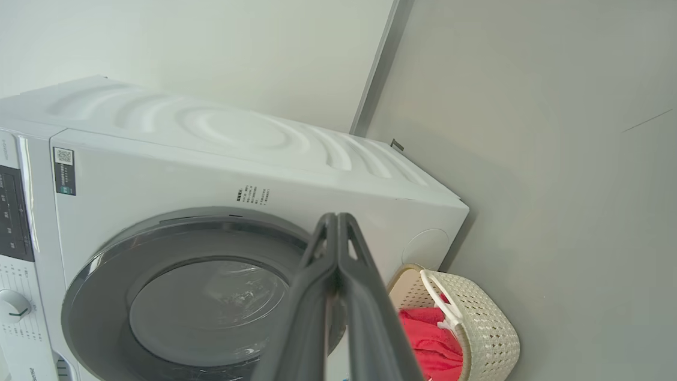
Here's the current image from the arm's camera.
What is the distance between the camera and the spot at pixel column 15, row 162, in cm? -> 28
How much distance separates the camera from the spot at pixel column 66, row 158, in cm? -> 29
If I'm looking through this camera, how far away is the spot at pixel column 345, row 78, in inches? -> 35
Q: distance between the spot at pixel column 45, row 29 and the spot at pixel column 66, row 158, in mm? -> 665
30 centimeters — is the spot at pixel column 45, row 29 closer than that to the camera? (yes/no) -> no
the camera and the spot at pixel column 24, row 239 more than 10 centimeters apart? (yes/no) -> yes
